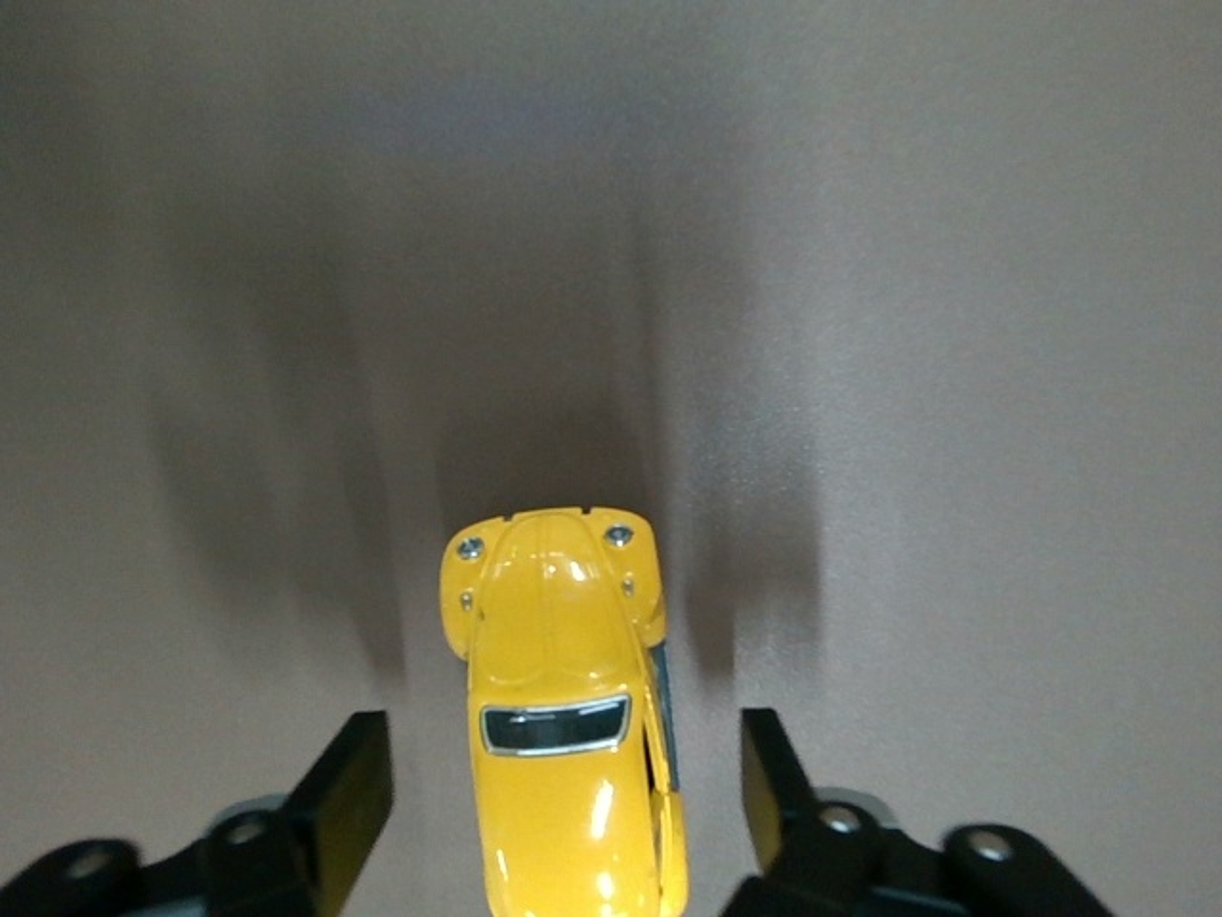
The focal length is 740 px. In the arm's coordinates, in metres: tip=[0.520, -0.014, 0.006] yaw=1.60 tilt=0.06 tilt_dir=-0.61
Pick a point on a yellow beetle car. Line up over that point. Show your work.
Yellow beetle car: at (554, 606)
Where the gripper would land: (567, 730)
Offset right in the picture: about 0.001 m
Offset up in the picture: about 0.038 m
Picture right, in the arm's axes = (cos(yaw), sin(yaw)) = (cos(1.60), sin(1.60)) = (-0.029, 1.000)
Picture up, in the arm's axes = (-sin(yaw), cos(yaw)) = (-1.000, -0.029)
Move = offset right * picture right + offset up * picture up = 0.001 * (-0.029, 1.000) + 0.038 * (-1.000, -0.029) = (-0.038, 0.000) m
Target = tip + move = (0.520, -0.014) + (-0.038, 0.000) = (0.482, -0.014) m
Length of the move = sqrt((-0.038)^2 + 0.000^2) = 0.038 m
Lined up already (within 0.02 m)? 0.038 >= 0.02, so no
